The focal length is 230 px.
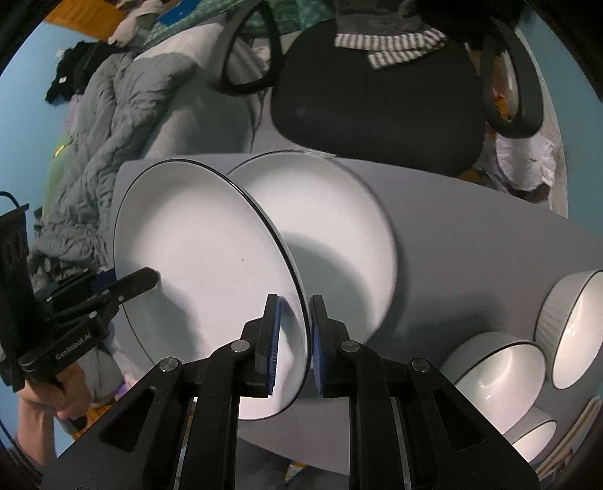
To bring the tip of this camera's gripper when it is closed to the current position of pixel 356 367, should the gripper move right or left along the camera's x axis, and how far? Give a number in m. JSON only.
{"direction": "right", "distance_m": 0.020}

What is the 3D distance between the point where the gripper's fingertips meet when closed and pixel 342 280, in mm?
56

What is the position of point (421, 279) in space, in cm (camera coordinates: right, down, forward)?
(10.6, 2.9, 16.9)

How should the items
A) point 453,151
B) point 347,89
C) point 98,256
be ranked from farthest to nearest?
point 98,256 > point 347,89 > point 453,151

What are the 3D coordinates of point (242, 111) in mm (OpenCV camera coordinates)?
(-216, -581, 887)

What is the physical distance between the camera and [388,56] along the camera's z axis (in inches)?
13.25

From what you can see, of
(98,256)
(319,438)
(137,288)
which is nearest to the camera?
(137,288)

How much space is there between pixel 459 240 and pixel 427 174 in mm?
60

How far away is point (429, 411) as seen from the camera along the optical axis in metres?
0.044

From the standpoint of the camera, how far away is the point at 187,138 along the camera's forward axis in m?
0.692

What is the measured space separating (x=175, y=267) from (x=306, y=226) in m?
0.106

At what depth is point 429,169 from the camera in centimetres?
36.9

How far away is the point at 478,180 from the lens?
503mm

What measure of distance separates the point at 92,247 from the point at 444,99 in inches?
52.01

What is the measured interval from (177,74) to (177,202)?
0.730 metres

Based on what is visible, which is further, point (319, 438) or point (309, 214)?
point (319, 438)

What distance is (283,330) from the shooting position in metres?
0.124

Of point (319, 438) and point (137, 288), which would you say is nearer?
point (137, 288)

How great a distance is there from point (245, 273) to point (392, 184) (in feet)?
0.441

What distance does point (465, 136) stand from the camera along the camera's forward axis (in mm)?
309

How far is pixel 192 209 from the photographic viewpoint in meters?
0.135

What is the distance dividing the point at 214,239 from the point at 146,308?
0.336 feet

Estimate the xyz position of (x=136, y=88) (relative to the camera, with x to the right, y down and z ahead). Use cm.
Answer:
(-56.7, -57.0, 55.9)

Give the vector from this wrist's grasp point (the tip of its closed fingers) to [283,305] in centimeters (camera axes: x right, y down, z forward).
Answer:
(-0.5, -0.4, -0.8)

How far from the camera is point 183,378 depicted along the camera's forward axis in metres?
0.064

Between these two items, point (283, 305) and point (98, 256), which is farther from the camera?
point (98, 256)

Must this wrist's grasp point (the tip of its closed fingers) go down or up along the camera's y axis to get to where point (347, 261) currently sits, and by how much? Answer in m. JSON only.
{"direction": "up", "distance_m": 0.024}
